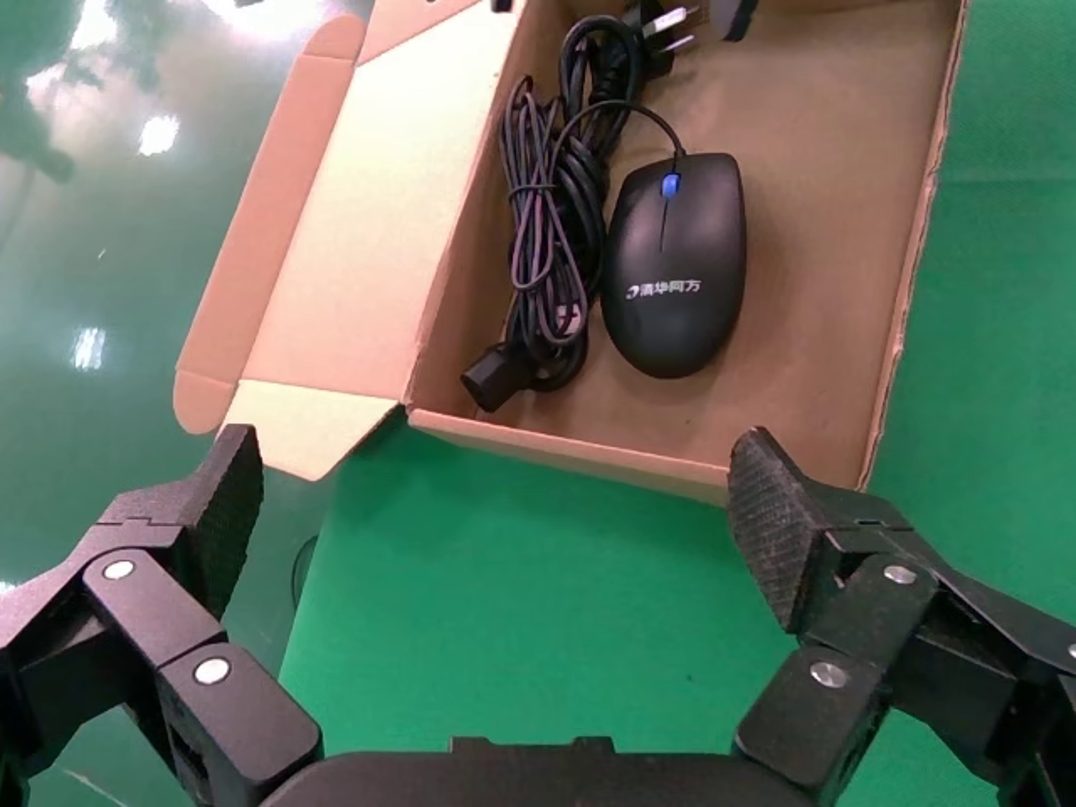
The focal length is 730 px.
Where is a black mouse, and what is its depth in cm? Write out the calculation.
Pixel: (676, 269)
Opposite edges: (673, 158), (673, 379)
Size in the image = 379 − 158 = 221 px
Physical size ≈ 9.3 cm
Distance from the camera = focal length × physical size / size in the image = 730 × 9.3 / 221 = 30.7 cm
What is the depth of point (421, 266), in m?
0.36
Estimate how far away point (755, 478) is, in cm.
14.5
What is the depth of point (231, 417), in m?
0.43
